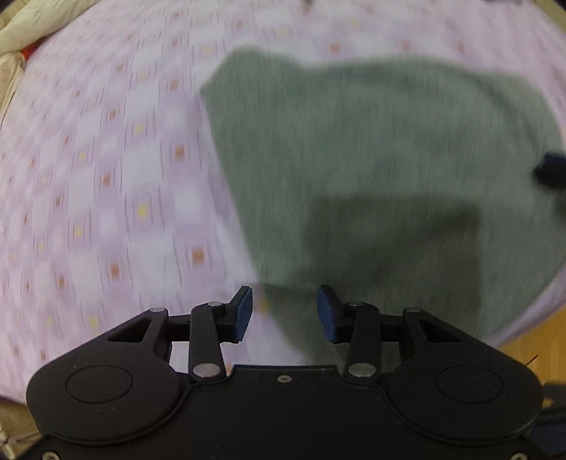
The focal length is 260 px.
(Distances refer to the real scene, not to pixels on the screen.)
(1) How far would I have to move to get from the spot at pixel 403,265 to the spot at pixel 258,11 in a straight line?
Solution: Roughly 0.260 metres
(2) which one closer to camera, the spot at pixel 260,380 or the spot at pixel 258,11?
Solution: The spot at pixel 260,380
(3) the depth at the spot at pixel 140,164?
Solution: Roughly 0.183 metres
